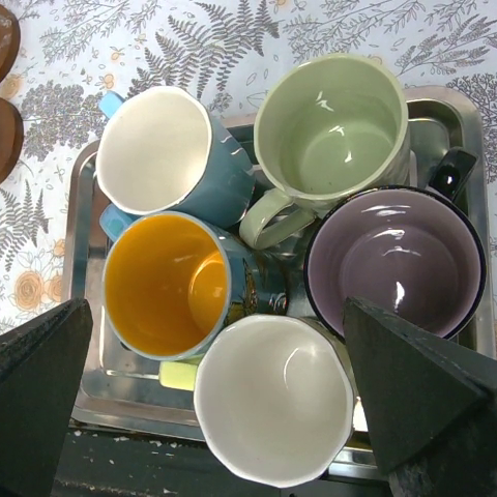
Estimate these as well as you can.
Q1. Would the centre of the photo get closer to the pale green mug at [331, 124] if the pale green mug at [331, 124] were nudged slightly rightward?
A1. no

Q2. If the image is covered over from the top downward, is the mauve mug at [396, 254] hidden before the pale green mug at [331, 124]?
A2. no

Q3. Suppose the pale green mug at [331, 124] moved straight down the image without any sideways drift. Would it end up in the right half of the frame?
A3. yes

